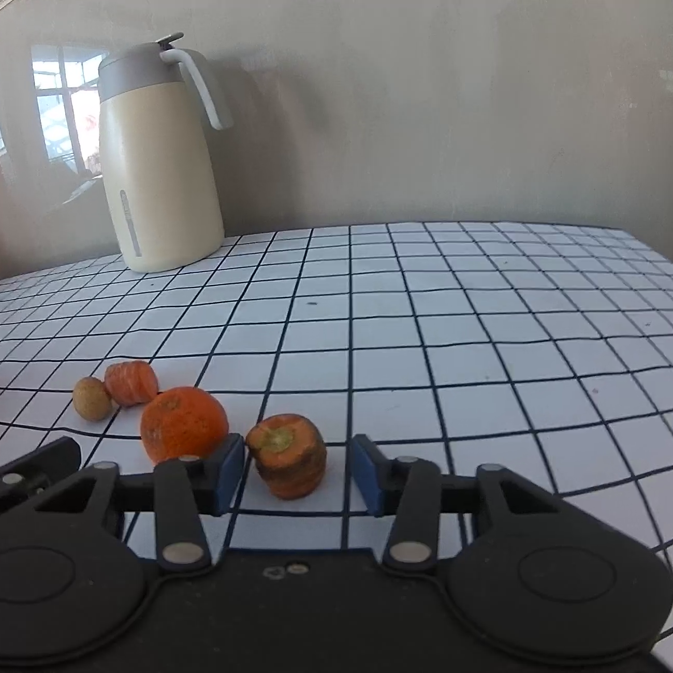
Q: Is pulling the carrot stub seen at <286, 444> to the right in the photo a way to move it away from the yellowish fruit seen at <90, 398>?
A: yes
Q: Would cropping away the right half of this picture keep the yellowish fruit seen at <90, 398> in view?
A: yes
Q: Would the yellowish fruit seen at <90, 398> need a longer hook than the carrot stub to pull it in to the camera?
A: yes
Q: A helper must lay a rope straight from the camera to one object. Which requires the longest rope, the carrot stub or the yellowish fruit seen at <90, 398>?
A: the yellowish fruit
